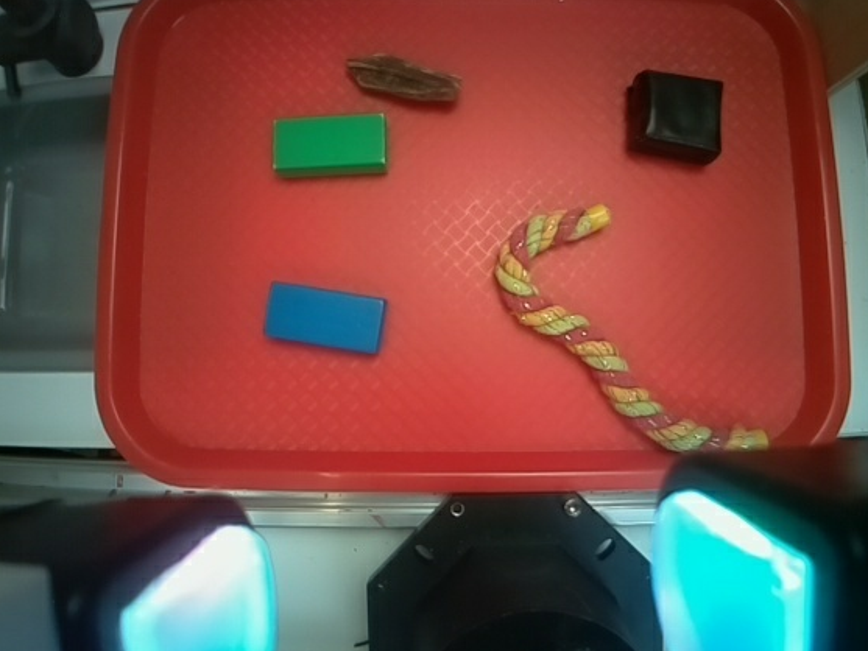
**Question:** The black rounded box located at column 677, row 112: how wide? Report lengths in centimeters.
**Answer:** roughly 5 cm

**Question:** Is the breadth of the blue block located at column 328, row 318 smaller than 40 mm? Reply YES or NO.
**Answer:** YES

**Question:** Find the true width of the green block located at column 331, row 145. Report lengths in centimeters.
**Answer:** roughly 3 cm

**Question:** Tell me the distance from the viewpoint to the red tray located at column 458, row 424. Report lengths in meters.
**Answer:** roughly 0.26 m

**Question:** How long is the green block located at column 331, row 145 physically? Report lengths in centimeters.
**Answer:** roughly 6 cm

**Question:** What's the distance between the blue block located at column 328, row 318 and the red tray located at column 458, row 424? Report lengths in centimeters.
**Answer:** roughly 8 cm

